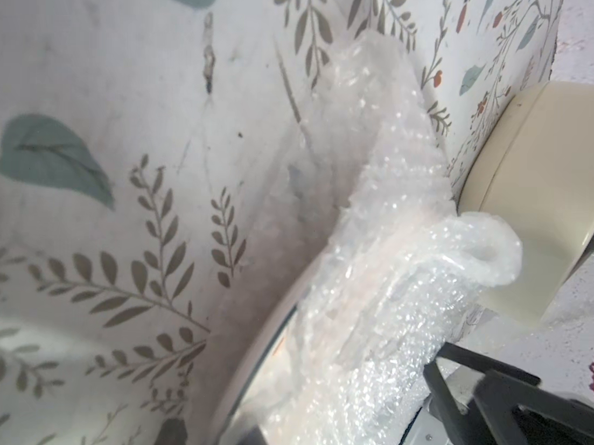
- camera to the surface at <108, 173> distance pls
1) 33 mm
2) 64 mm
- 2) 64 mm
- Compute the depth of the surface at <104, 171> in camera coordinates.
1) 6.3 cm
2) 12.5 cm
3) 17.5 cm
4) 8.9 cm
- 1) 6.3 cm
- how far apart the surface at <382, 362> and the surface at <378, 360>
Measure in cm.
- 0.6 cm
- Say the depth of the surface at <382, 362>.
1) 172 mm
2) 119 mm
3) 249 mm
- 1) 172 mm
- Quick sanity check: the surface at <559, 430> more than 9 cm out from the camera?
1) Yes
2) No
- 1) Yes
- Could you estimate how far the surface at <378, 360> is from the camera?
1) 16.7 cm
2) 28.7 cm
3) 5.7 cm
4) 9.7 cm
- 1) 16.7 cm
